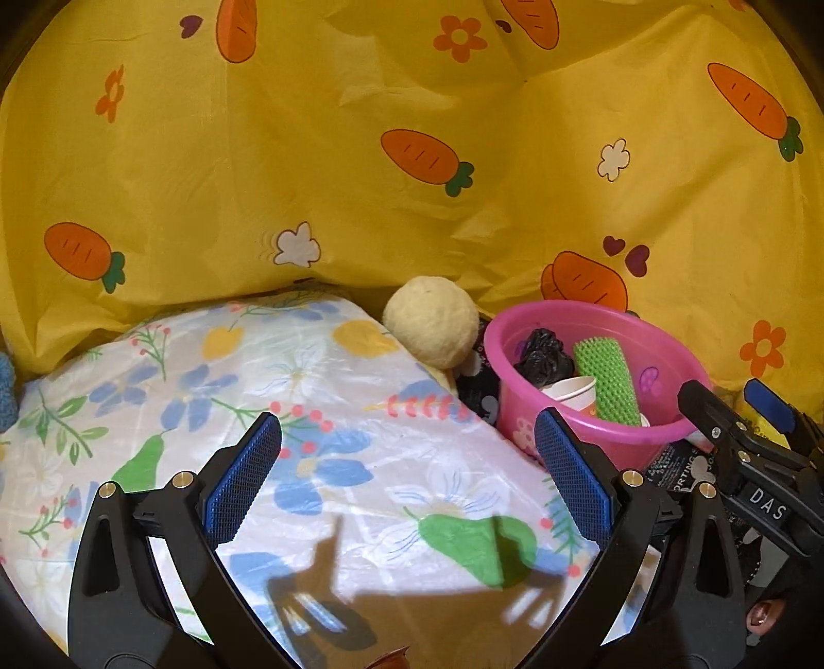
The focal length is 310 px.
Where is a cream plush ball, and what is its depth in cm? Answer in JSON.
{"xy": [430, 314], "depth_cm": 41.6}
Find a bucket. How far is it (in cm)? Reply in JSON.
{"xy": [659, 363], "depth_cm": 27.7}
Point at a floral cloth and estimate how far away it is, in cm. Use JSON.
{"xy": [364, 549], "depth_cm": 16.8}
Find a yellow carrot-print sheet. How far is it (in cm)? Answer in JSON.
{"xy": [628, 156], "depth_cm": 30.6}
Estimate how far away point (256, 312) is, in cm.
38.1
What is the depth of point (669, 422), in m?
0.233
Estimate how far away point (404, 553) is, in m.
0.166
